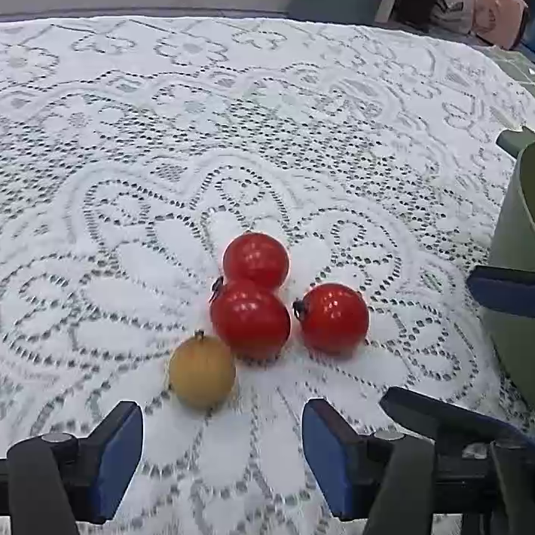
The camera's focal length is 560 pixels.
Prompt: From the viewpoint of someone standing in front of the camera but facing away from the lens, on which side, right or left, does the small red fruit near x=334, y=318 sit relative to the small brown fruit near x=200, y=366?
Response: Right.

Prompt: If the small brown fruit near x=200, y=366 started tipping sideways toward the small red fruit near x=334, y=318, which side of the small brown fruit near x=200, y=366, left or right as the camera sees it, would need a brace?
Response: Right.

